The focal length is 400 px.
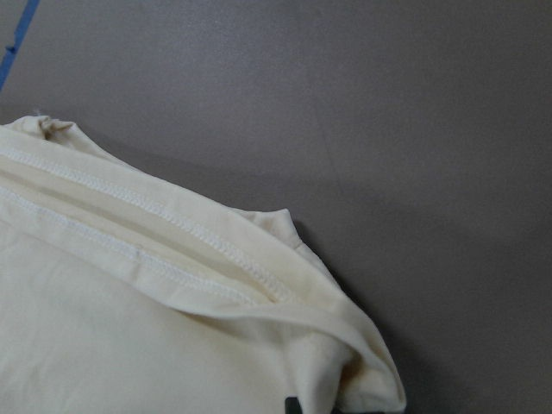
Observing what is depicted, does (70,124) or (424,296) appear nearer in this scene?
(424,296)

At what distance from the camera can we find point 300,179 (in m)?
0.20

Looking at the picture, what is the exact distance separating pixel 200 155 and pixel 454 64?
0.434 ft

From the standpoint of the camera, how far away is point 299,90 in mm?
201

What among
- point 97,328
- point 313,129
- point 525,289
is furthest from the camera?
point 97,328

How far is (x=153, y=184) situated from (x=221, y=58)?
0.253 ft

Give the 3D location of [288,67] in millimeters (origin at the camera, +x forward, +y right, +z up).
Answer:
(204, 6, 71)

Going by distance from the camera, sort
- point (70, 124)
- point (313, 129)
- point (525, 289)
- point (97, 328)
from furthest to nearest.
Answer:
point (70, 124), point (97, 328), point (313, 129), point (525, 289)

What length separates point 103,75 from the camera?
0.24 m

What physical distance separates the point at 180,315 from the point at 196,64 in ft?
0.44

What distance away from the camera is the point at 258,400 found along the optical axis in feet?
0.59

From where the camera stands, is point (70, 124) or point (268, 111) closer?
point (268, 111)

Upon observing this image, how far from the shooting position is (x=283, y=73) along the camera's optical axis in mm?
204

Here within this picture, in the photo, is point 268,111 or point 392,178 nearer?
point 392,178

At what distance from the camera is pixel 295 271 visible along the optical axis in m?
0.18

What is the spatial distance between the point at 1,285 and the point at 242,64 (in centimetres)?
20.2

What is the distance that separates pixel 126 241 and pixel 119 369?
0.225 ft

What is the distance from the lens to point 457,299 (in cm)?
17.3

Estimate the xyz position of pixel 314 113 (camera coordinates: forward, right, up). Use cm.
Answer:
(19.8, 1.9, 4.6)

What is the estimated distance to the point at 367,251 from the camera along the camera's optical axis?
0.19 metres

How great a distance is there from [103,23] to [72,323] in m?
0.18

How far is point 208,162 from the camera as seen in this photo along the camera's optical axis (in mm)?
215

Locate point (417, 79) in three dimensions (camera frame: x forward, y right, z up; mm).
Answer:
(184, 65, 58)
